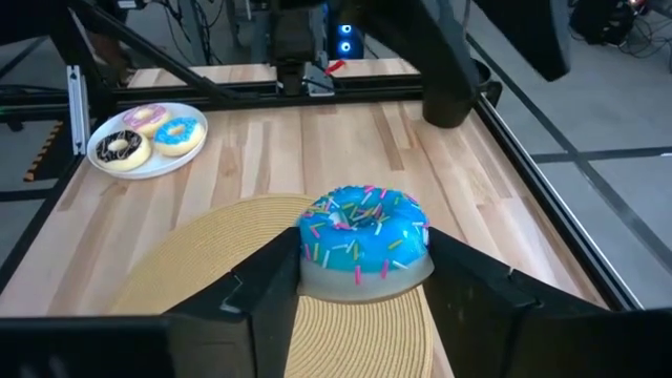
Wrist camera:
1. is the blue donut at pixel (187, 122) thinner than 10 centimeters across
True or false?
true
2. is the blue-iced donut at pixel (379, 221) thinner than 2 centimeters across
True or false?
false
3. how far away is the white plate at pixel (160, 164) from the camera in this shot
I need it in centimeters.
It's about 55.2 centimeters away.
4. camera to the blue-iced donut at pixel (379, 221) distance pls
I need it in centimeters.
Close to 9.6 centimeters.
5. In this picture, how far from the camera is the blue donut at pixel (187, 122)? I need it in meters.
Around 0.588 meters.
